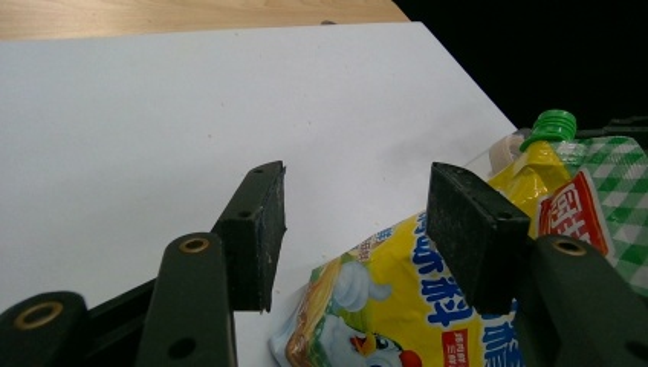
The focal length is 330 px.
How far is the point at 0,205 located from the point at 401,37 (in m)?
0.547

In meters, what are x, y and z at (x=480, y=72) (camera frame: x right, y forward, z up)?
(0.438, 0.925, 0.311)

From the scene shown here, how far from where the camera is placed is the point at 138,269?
0.201 meters

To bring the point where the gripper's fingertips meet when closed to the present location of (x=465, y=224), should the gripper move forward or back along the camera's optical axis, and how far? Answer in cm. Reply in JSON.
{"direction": "back", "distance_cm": 2.7}

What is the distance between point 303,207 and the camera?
28.3 cm

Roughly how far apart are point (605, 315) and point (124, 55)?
33.4 centimetres

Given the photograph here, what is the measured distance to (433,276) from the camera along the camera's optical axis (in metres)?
0.152

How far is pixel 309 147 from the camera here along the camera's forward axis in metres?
0.323

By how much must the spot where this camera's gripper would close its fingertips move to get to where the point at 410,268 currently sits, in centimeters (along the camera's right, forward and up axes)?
(3.1, 4.6, -3.8)

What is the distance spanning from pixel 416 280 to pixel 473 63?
933 millimetres

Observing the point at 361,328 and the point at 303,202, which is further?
the point at 303,202

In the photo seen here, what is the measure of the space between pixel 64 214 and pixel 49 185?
0.022 m

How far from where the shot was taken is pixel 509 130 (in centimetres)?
56.6

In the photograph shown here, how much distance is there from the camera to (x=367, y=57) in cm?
46.6

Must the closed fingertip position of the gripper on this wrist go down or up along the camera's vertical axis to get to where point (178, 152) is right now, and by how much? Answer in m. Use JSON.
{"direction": "up", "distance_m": 0.026}

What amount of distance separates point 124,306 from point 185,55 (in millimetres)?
297

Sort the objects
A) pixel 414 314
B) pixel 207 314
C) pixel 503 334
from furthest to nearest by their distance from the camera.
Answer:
pixel 414 314 → pixel 503 334 → pixel 207 314

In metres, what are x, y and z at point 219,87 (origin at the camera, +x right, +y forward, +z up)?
(-0.097, 0.307, 0.089)

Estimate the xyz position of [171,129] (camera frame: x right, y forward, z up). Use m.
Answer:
(-0.121, 0.262, 0.043)

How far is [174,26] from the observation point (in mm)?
347

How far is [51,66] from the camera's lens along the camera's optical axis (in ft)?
0.794

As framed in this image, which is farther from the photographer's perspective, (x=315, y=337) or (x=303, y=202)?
(x=303, y=202)

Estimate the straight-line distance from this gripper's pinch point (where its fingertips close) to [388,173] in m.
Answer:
0.255

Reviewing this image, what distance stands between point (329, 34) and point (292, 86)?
5.55 inches

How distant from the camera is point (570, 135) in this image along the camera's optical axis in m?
0.147

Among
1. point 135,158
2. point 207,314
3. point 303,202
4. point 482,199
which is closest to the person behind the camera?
point 207,314
